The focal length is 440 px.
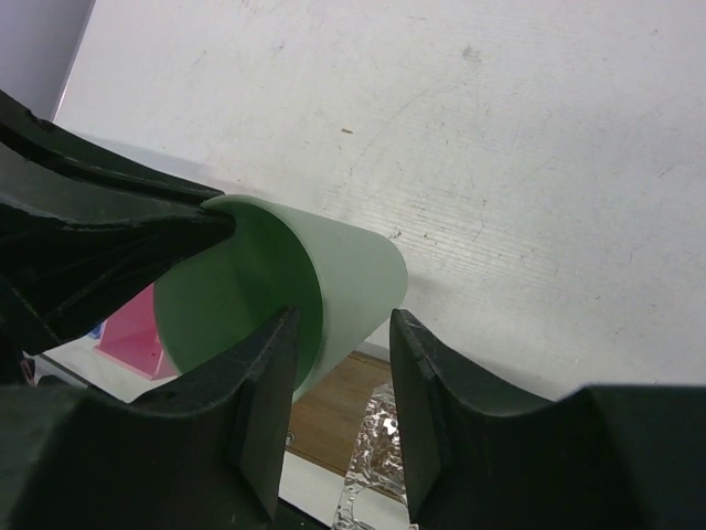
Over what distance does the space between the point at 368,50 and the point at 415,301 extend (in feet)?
0.805

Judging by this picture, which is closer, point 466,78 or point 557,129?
point 557,129

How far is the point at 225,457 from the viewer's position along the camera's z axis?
6.3 centimetres

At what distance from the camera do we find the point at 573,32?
1.177 ft

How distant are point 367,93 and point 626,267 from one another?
269 mm

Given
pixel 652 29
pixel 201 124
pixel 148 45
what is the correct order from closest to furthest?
pixel 652 29, pixel 201 124, pixel 148 45

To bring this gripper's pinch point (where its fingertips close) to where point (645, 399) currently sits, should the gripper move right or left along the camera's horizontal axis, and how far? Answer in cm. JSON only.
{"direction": "right", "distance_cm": 2.6}

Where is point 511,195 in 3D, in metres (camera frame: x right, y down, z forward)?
(0.134, -0.056, 0.362)

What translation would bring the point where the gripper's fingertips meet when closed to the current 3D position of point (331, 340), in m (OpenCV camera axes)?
(-0.004, 0.009, 0.006)

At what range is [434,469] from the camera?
74 mm

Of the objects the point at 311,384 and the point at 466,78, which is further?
the point at 466,78

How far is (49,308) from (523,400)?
0.140 meters

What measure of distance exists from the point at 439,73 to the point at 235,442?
393 mm

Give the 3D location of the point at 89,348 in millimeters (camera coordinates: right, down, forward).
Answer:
(-299, 97, 494)

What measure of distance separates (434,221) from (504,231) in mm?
60

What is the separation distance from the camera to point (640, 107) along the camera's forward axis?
1.107 feet

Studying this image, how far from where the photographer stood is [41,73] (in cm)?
57.3

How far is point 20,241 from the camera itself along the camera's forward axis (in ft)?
0.392

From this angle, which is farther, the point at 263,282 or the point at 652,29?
the point at 652,29

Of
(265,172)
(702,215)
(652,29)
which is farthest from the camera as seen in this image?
(265,172)

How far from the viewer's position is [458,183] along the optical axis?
1.239ft

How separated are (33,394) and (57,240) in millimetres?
113

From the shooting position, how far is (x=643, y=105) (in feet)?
1.105

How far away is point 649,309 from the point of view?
1.058ft

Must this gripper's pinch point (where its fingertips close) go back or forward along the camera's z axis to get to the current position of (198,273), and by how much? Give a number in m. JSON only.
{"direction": "forward", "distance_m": 0.047}

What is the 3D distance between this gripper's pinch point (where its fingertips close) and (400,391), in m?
0.040

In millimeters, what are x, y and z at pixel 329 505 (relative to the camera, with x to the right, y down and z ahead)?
(-19, 216, 386)
